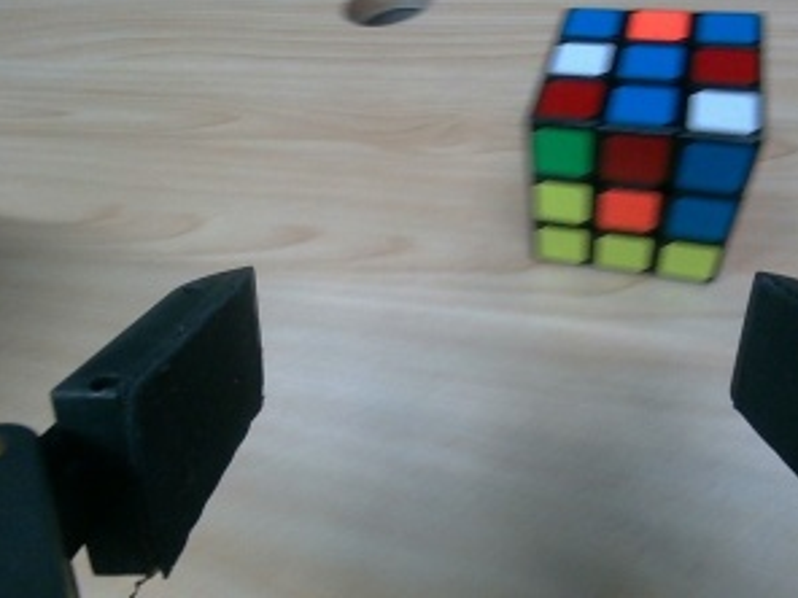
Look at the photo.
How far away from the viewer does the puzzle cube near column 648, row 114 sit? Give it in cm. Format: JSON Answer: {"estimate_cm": 14.3}
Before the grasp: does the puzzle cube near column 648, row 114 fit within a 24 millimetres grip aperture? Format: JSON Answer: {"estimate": false}
